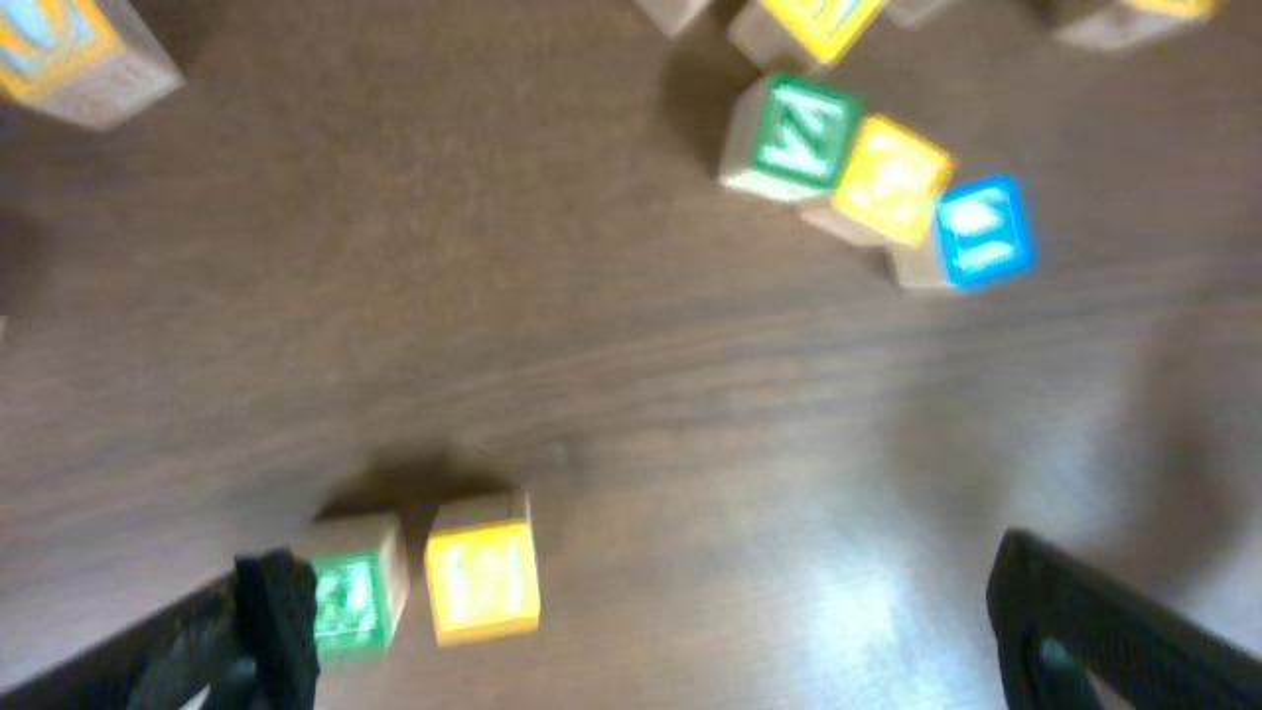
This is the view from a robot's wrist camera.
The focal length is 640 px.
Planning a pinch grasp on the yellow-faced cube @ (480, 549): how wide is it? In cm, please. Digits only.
3

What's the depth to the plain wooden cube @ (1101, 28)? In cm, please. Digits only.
22

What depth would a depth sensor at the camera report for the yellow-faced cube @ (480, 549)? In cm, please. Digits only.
19

